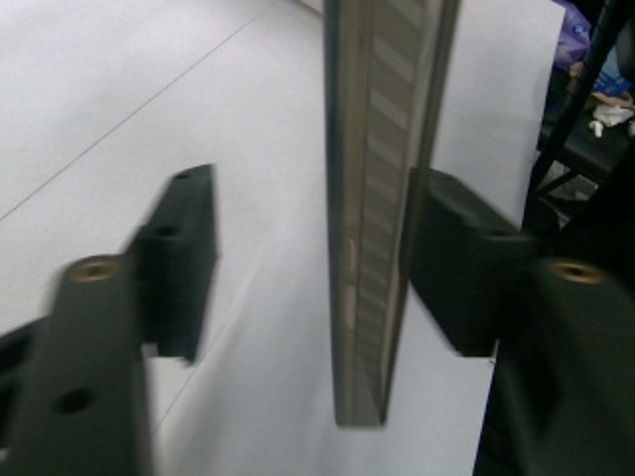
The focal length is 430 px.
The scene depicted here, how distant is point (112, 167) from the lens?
0.18 m

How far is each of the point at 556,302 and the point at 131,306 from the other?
2.66 inches

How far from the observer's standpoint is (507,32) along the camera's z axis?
0.38 meters

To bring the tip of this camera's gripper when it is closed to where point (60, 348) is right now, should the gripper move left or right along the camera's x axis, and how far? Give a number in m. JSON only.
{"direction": "left", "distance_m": 0.032}

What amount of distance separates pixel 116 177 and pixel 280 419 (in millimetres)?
119

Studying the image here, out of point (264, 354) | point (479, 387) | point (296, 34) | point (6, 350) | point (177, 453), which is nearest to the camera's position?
point (6, 350)

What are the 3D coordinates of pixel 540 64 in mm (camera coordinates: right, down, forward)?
(182, -142, 367)

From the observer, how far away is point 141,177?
18.2cm

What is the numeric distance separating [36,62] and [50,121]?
0.04 meters

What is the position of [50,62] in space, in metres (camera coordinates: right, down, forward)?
(-0.130, -0.085, 0.198)

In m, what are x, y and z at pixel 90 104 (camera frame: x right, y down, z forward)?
(-0.106, -0.063, 0.193)

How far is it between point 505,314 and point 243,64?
20.9cm

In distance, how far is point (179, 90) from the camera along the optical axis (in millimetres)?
215

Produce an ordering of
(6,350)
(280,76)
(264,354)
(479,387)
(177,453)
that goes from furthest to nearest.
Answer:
(280,76), (479,387), (264,354), (177,453), (6,350)

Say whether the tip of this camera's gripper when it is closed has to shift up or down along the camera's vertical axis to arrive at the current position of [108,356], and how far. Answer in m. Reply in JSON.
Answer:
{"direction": "down", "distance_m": 0.021}

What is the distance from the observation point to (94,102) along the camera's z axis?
0.637ft

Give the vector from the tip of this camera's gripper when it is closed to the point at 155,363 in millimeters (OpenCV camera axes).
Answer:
(-52, 49, 39)

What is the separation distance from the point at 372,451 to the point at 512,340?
96 millimetres

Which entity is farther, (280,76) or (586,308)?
(280,76)

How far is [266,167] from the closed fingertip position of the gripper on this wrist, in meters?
0.11

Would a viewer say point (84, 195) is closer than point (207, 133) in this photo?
Yes

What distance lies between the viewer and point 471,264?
83mm

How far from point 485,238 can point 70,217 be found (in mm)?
152

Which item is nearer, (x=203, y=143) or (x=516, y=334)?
(x=516, y=334)

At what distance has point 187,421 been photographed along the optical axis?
0.463ft

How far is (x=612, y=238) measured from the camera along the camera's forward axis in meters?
0.28

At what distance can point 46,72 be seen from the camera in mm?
194
